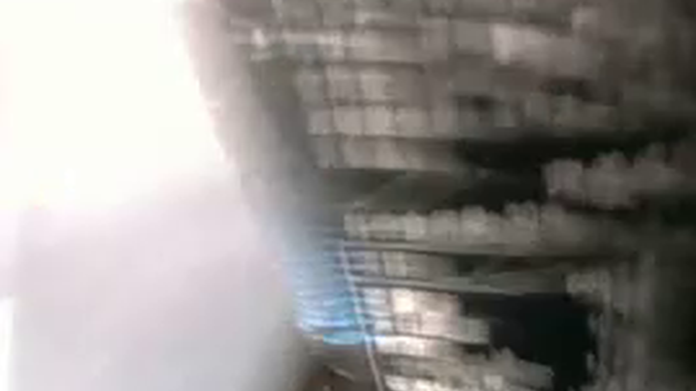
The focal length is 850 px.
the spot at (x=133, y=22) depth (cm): 30
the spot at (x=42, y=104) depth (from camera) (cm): 28
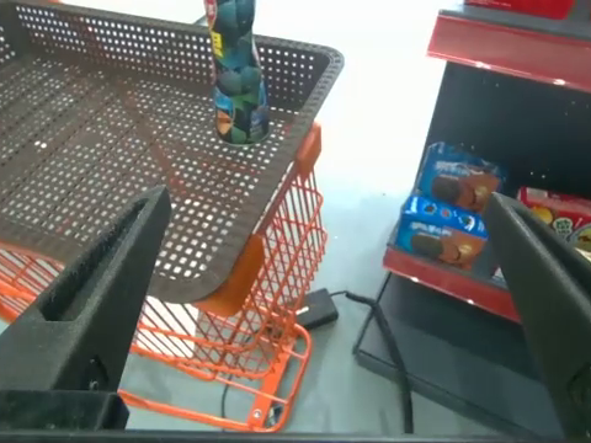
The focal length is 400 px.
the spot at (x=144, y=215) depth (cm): 11
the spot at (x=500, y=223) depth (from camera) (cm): 11
